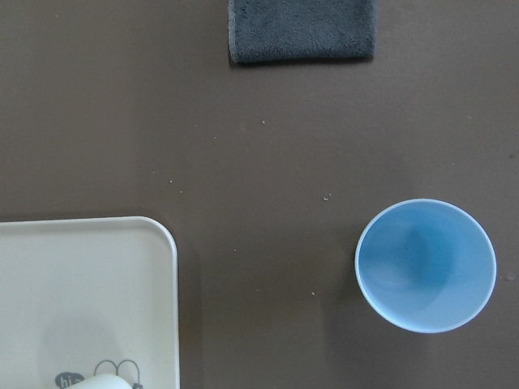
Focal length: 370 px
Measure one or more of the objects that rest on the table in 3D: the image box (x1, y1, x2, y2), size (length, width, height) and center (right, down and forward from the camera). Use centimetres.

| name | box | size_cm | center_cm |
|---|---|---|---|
| blue plastic cup | [355, 199, 496, 333] | [7.5, 6.6, 8.1] | [10.5, 4.5, 25.6] |

